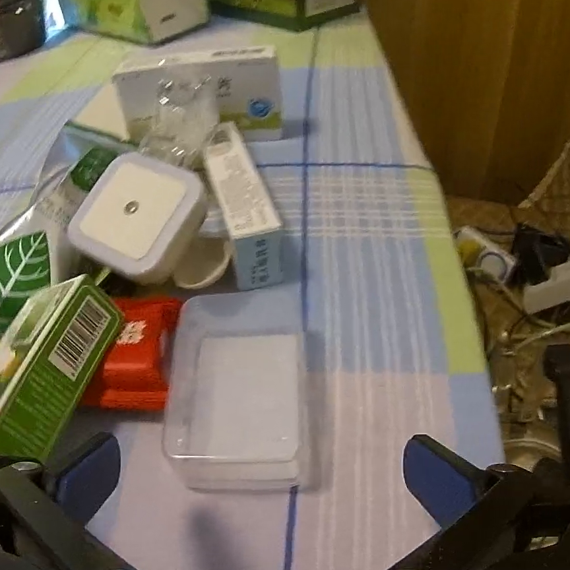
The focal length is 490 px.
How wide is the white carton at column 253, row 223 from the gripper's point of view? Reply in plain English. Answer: It measures about 2.8cm.
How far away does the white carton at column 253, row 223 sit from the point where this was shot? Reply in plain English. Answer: It's about 24.9cm away.
